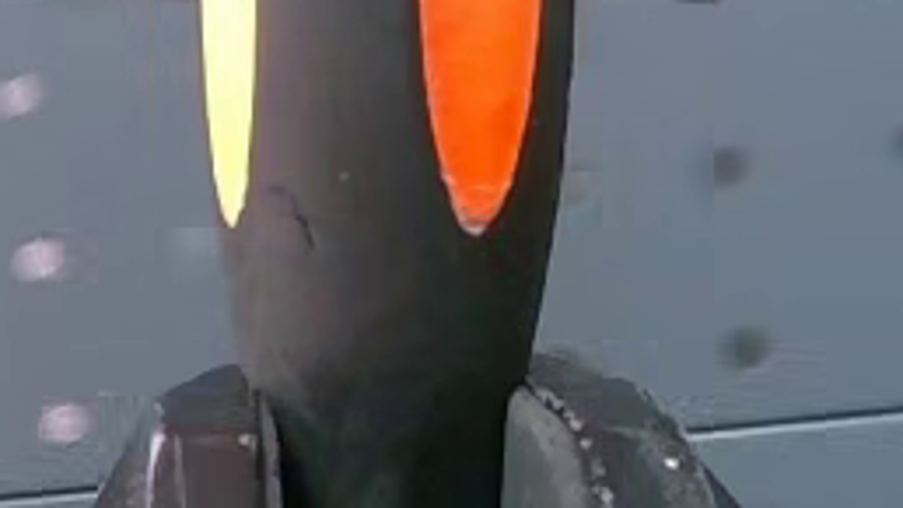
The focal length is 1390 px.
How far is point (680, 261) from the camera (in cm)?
19.4
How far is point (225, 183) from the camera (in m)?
0.091
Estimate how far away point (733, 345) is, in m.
0.195
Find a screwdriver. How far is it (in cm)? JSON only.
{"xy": [383, 113], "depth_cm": 8.3}
